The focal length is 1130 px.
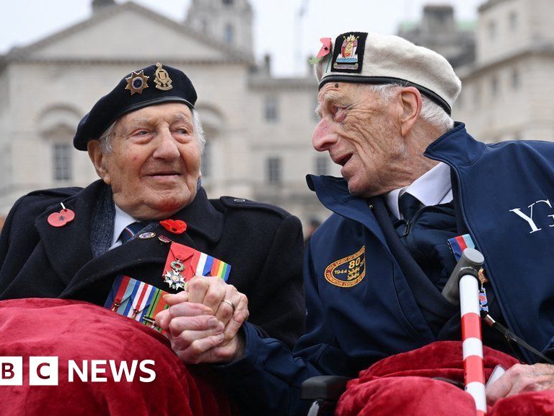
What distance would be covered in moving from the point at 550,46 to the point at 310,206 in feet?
46.7

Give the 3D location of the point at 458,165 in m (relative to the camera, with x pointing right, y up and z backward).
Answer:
(0.57, 0.14, -3.55)

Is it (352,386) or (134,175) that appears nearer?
(352,386)

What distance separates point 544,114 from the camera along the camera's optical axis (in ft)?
160

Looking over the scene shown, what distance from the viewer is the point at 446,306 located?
11.2ft

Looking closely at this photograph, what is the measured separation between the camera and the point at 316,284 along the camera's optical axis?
3.92m

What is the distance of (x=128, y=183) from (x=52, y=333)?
949mm

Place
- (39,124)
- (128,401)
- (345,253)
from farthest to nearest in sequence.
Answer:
(39,124)
(345,253)
(128,401)

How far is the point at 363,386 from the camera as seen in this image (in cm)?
313

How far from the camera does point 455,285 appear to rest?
3.13 m

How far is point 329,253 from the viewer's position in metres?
3.85

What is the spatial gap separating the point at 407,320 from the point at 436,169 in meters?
0.56

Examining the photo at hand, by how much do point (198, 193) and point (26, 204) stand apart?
66 centimetres

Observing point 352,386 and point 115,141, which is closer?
point 352,386

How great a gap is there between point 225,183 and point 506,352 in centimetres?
4901

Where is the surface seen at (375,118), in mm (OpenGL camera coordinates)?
(335, 305, -3818)

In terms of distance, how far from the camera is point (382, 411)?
2864 mm

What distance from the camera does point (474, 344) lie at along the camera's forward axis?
9.50 ft

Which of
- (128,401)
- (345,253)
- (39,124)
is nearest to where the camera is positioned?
(128,401)

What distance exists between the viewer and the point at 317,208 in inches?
2200

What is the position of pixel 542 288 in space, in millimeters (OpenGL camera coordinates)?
(781, -237, -3297)

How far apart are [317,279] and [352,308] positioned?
0.31 meters

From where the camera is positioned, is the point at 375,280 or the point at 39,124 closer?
the point at 375,280
